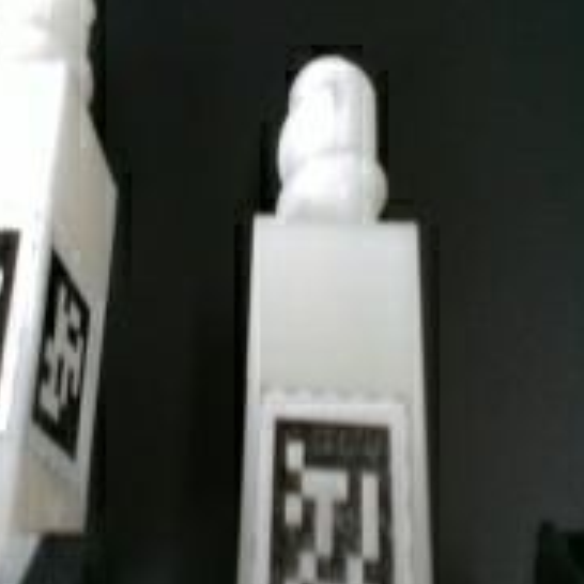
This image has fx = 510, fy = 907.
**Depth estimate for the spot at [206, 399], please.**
117 mm

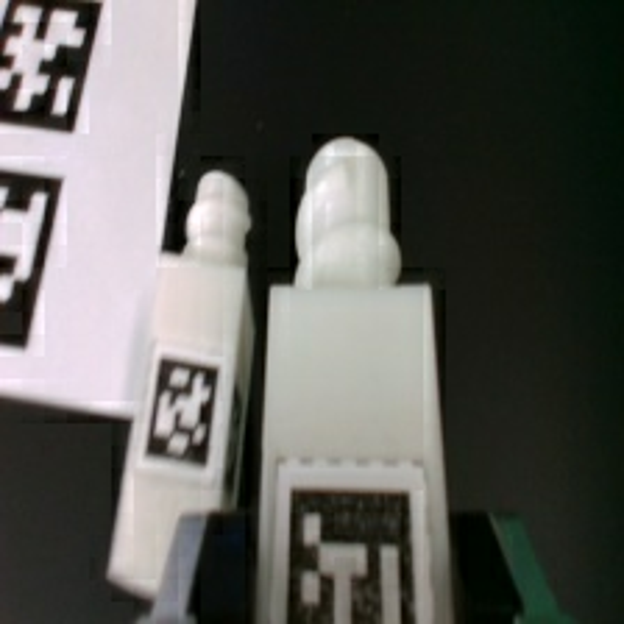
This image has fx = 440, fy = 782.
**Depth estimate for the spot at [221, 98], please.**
211 mm

